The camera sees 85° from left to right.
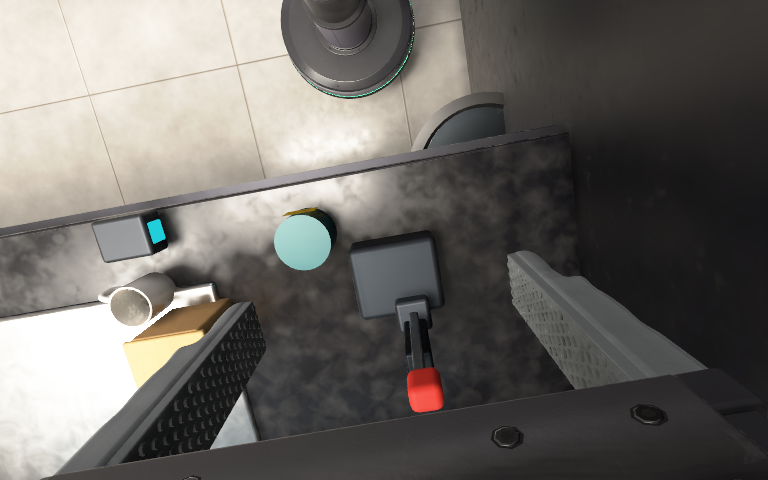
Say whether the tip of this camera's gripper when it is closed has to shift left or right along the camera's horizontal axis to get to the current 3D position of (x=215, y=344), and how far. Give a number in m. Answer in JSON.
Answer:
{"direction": "left", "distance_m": 0.058}

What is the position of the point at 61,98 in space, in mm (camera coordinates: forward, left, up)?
(1638, 1257, 552)

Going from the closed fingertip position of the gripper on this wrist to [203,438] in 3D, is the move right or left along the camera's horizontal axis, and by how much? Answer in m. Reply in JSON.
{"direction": "left", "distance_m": 0.054}

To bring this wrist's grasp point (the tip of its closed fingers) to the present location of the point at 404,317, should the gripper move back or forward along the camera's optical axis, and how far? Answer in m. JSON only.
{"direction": "forward", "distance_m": 0.541}

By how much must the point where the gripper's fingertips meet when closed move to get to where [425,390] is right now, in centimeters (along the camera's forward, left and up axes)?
(29.0, -4.7, -14.2)

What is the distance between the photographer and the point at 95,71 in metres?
1.611

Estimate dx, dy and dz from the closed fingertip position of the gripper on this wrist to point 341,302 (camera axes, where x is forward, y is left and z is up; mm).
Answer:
(661, 85, -98)

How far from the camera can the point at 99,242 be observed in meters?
0.765

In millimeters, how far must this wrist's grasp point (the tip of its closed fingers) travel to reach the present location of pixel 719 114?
417

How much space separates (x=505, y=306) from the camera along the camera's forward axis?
83.8cm

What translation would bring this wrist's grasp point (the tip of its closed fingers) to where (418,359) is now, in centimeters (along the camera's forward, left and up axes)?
(38.3, -4.7, -13.4)

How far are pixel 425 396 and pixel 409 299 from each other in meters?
0.264

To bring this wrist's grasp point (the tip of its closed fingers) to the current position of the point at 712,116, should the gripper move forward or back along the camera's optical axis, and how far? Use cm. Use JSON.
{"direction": "forward", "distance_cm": 22.9}

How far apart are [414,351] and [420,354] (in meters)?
0.013

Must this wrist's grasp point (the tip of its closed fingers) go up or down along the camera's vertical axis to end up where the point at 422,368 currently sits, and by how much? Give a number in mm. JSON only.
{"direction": "down", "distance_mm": 129}

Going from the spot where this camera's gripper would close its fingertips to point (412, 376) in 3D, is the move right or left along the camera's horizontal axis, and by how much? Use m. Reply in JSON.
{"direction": "right", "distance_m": 0.034}

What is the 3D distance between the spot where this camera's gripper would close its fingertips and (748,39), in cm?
40.7

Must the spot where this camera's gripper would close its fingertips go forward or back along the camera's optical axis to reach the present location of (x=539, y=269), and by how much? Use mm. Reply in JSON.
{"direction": "back", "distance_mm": 31}

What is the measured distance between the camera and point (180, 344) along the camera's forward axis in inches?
27.66
